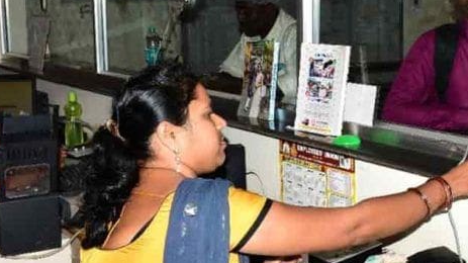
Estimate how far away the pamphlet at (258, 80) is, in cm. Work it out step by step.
Opposite edges: (265, 39), (256, 120)
True size ~ 26.0 cm
Apparent size = sqrt((265 - 256)**2 + (120 - 39)**2) = 81 px
Focal length ~ 820 px
Distance = focal length * true size / apparent size = 820 * 26.0 / 81 = 263.2 cm
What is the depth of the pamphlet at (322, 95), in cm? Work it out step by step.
Opposite edges: (326, 44), (317, 134)
True size ~ 26.5 cm
Apparent size = sqrt((326 - 317)**2 + (134 - 44)**2) = 90 px
Distance = focal length * true size / apparent size = 820 * 26.5 / 90 = 241.4 cm
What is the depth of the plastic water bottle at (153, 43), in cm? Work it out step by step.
Opposite edges: (153, 27), (151, 65)
True size ~ 17.5 cm
Apparent size = sqrt((153 - 151)**2 + (65 - 27)**2) = 38 px
Distance = focal length * true size / apparent size = 820 * 17.5 / 38 = 377.6 cm
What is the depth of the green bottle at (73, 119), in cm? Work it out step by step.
Opposite edges: (72, 90), (76, 146)
True size ~ 24.4 cm
Apparent size = sqrt((76 - 72)**2 + (146 - 90)**2) = 56 px
Distance = focal length * true size / apparent size = 820 * 24.4 / 56 = 357.3 cm
